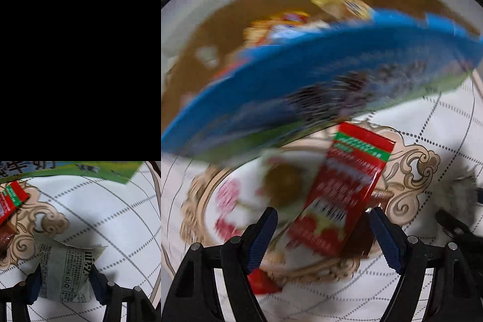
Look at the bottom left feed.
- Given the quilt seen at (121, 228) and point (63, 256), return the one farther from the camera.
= quilt seen at (121, 228)
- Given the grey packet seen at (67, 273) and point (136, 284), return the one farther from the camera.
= point (136, 284)
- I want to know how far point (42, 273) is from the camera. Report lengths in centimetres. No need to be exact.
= 9
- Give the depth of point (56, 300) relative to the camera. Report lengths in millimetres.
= 94
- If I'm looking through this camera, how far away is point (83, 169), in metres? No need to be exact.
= 0.10
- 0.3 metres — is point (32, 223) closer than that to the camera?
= Yes.
